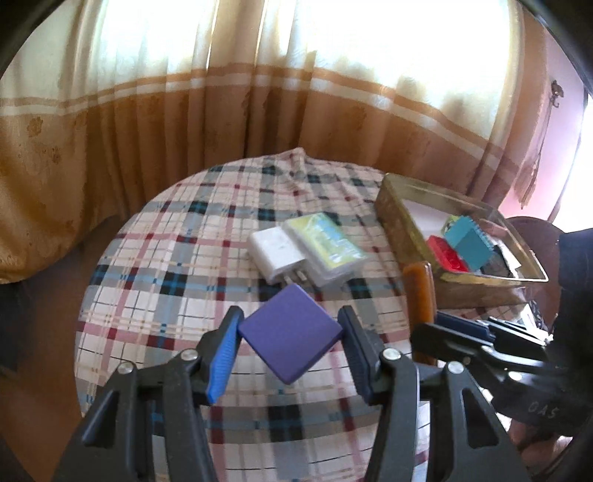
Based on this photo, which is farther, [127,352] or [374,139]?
[374,139]

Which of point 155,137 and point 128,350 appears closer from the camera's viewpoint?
point 128,350

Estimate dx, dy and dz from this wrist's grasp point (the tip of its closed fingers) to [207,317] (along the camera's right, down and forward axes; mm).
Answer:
(-61, 12, 26)

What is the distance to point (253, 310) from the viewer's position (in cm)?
17.0

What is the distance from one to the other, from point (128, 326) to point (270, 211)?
0.647ft

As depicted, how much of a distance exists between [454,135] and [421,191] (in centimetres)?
38.6

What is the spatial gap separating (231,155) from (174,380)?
671 millimetres

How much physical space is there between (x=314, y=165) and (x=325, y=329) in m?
0.333

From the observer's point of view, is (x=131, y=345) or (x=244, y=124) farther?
(x=244, y=124)

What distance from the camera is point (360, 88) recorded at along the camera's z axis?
448 millimetres

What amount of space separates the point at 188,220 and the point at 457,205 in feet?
1.399

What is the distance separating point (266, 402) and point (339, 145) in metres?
0.609

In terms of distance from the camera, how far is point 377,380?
6.8 centimetres

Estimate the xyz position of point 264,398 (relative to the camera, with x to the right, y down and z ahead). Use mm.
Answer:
(-16, 91, 122)

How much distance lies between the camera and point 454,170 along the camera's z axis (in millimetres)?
493

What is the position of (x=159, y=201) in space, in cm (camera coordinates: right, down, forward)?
(-16.0, -6.5, 23.9)

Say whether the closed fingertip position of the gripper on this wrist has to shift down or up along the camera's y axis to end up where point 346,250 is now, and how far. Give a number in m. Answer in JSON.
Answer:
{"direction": "up", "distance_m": 0.038}

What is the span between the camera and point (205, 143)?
0.628 m

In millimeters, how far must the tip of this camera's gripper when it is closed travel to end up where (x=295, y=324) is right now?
27

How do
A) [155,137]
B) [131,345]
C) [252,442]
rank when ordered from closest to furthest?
[252,442] → [131,345] → [155,137]

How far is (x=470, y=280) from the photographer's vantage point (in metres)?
0.163

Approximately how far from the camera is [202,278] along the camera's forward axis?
18.1 cm

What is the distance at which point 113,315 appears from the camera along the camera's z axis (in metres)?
0.130

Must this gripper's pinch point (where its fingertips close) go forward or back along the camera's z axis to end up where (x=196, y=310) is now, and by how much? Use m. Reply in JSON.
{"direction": "forward", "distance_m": 0.028}

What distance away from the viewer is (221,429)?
99 mm

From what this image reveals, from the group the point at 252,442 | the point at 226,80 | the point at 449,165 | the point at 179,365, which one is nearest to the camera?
the point at 179,365

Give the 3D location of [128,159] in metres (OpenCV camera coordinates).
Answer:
(-0.691, -0.405, 0.728)
